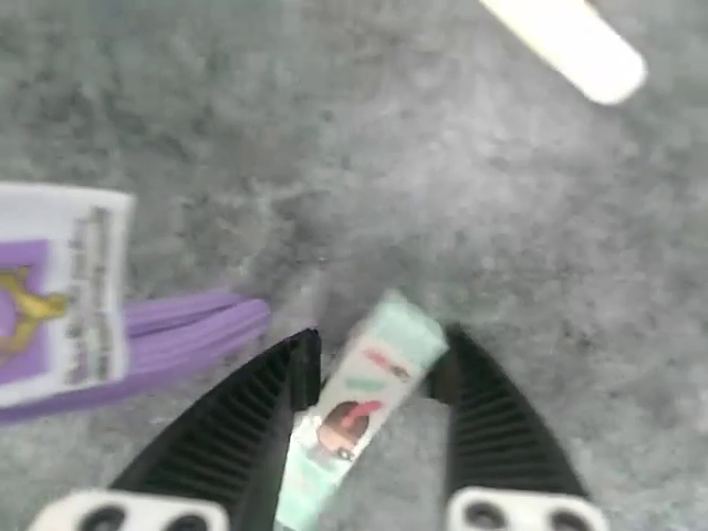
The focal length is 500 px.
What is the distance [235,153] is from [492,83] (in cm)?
6.2

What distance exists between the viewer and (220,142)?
0.402 ft

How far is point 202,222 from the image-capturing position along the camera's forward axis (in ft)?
0.41

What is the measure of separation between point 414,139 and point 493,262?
3.4 centimetres

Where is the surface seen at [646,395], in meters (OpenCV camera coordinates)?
(0.065, 0.030, 0.116)

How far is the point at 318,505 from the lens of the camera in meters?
0.13

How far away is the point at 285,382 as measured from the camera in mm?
109

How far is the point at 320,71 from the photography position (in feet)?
0.38

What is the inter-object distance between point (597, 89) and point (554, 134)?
0.040 ft

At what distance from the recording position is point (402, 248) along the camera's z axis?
119 millimetres

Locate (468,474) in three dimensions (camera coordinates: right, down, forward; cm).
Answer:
(1.8, 3.5, 8.5)

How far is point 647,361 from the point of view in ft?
0.38

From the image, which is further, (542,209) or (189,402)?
(189,402)

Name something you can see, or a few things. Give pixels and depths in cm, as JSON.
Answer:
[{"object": "carpet", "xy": [443, 166], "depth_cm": 11.5}]

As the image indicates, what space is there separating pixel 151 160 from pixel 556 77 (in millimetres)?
98

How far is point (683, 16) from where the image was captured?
103 mm
